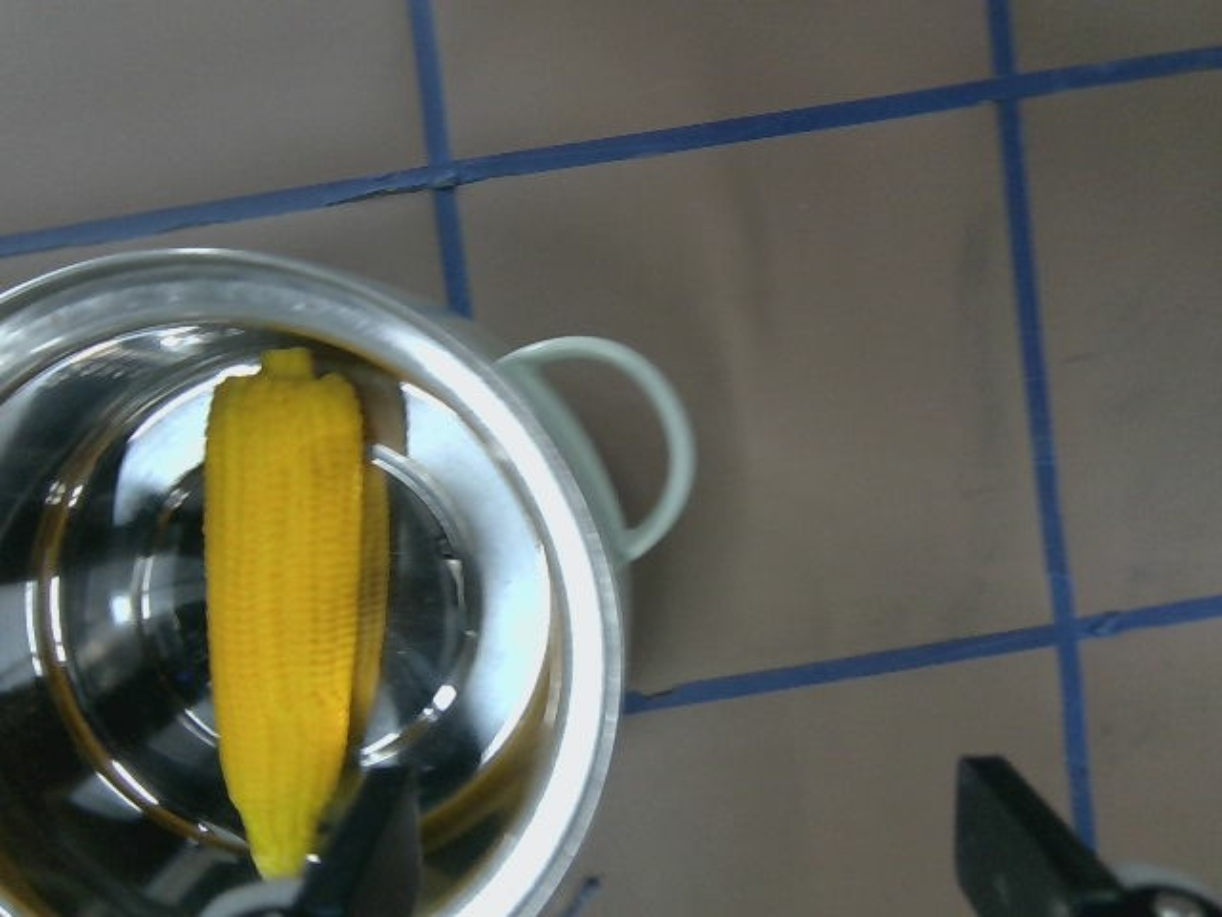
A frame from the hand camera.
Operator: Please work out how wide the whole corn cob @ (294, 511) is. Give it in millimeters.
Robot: The real width of the whole corn cob @ (294, 511) is roughly 60 mm.
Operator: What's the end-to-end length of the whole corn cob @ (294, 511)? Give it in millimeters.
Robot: The span of the whole corn cob @ (294, 511) along its longest direction is 184 mm.
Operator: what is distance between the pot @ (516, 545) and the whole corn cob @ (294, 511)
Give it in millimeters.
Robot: A string stretched from the pot @ (516, 545) to the whole corn cob @ (294, 511) would measure 82 mm.
